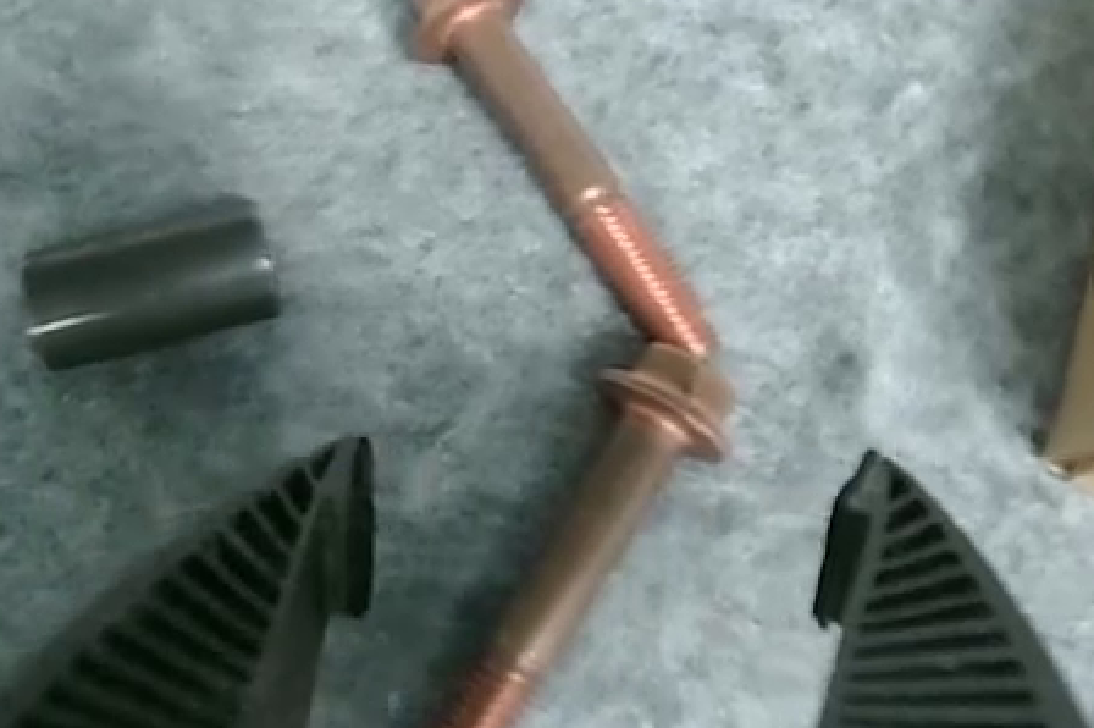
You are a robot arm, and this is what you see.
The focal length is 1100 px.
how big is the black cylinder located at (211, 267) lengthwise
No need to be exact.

3 centimetres

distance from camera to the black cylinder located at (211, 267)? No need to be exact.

15 centimetres

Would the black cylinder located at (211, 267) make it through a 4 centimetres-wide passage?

Yep

